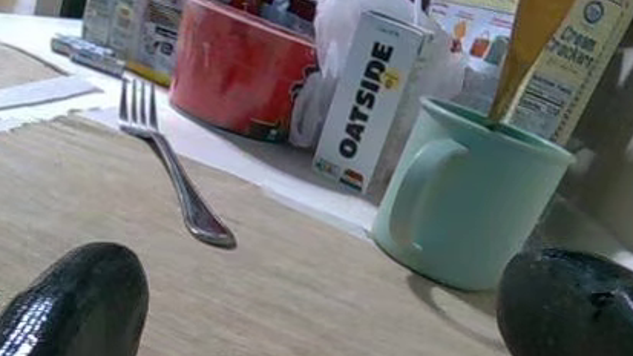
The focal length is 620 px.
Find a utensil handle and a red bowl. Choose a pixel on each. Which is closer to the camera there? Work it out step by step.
Utensil handle: pixel (428, 171), depth: about 30.0 cm
Red bowl: pixel (244, 68), depth: about 45.2 cm
Compare the depths: 30.0 < 45.2
Closer to the camera: utensil handle
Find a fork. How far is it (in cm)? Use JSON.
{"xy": [138, 120], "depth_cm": 39.3}
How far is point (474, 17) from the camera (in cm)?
46.1
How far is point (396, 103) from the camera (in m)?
0.41
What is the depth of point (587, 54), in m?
0.42
